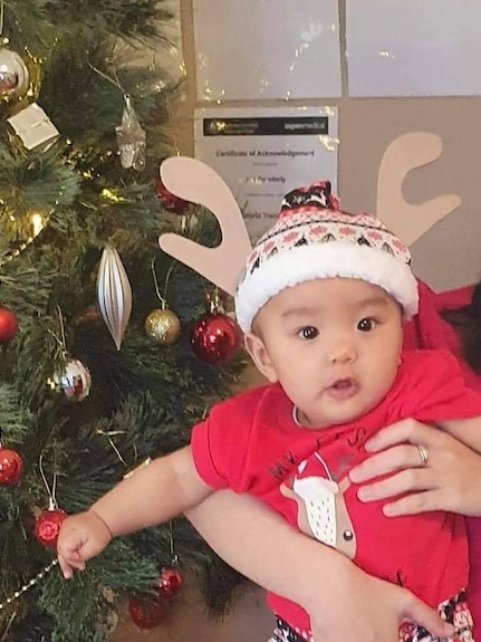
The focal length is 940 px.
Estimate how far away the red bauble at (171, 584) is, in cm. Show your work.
Opposite edges: (168, 566), (168, 598)
Physical size ≈ 4.9 cm
Size in pixels = 598 - 566 = 32 px
Distance = focal length × physical size / size in pixels = 940 × 4.9 / 32 = 143.9 cm
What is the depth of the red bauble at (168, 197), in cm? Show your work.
Opposite edges: (155, 184), (188, 210)
Physical size ≈ 6.3 cm
Size in pixels = √((188 - 155)² + (210 - 184)²) = 42 px
Distance = focal length × physical size / size in pixels = 940 × 6.3 / 42 = 141.0 cm
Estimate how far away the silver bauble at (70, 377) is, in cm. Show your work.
Opposite edges: (57, 370), (88, 395)
Physical size ≈ 5.4 cm
Size in pixels = √((88 - 57)² + (395 - 370)²) = 40 px
Distance = focal length × physical size / size in pixels = 940 × 5.4 / 40 = 126.9 cm
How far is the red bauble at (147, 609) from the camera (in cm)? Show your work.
Opposite edges: (127, 610), (167, 610)
Physical size ≈ 6.6 cm
Size in pixels = 167 - 127 = 40 px
Distance = focal length × physical size / size in pixels = 940 × 6.6 / 40 = 155.1 cm
